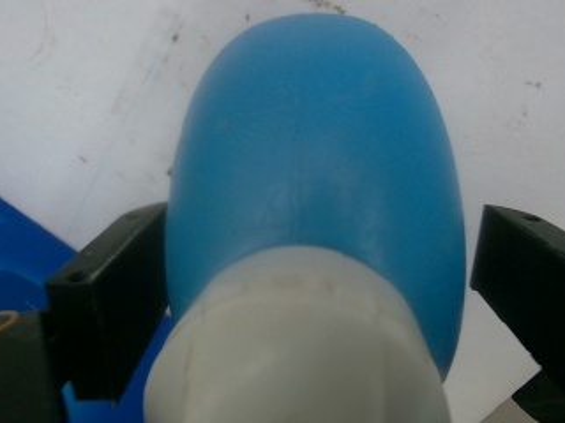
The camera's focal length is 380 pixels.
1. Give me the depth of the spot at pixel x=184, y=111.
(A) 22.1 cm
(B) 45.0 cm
(A)
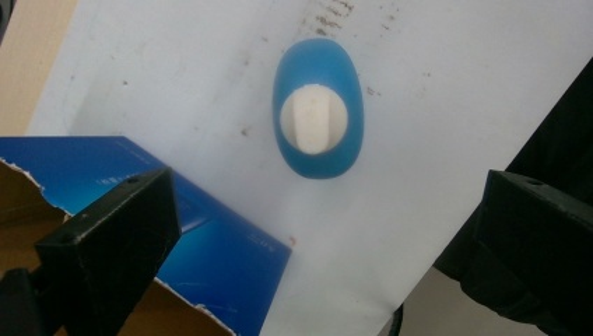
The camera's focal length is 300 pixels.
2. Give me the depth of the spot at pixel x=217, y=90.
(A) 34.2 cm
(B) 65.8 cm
(A)
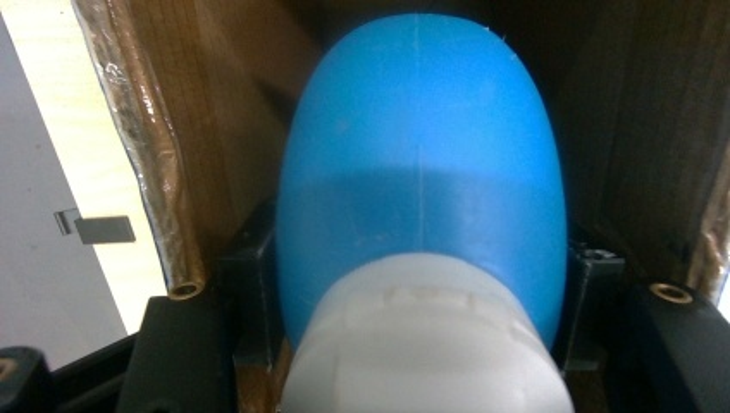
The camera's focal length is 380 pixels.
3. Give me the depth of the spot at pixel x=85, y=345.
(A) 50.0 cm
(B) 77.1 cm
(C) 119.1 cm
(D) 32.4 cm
(C)
